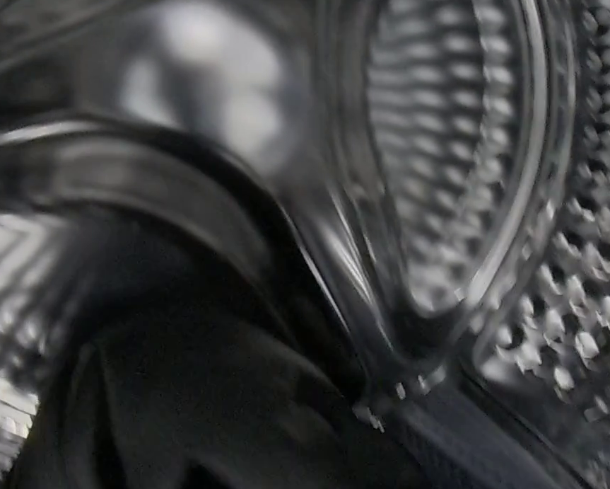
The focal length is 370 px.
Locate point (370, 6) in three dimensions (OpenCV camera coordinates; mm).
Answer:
(33, -119, 172)

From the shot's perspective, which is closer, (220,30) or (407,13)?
(220,30)

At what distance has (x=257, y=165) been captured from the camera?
178mm

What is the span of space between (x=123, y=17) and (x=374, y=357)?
0.235 metres

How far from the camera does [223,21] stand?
151mm

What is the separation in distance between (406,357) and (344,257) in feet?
0.335

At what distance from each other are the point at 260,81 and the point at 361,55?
52mm

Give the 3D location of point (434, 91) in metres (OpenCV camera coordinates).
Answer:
(0.078, -0.094, 0.217)

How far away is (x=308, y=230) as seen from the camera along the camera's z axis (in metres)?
0.197

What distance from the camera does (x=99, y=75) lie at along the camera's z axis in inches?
5.52

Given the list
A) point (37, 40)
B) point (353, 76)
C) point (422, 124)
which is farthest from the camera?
point (422, 124)

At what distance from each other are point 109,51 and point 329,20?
97 millimetres

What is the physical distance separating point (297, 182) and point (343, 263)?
0.055 metres

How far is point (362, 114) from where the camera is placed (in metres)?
0.185

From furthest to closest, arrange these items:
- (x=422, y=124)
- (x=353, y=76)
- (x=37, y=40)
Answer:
(x=422, y=124), (x=353, y=76), (x=37, y=40)

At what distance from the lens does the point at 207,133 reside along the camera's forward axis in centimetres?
16.6

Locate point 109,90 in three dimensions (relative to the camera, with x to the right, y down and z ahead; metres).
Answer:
(-0.081, -0.070, 0.144)

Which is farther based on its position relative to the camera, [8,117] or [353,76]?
[353,76]

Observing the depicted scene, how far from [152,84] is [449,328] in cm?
25.2

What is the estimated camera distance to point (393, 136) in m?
0.205

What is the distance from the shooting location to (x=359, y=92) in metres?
0.180

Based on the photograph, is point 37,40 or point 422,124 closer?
point 37,40

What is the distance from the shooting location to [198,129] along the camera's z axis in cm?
16.4
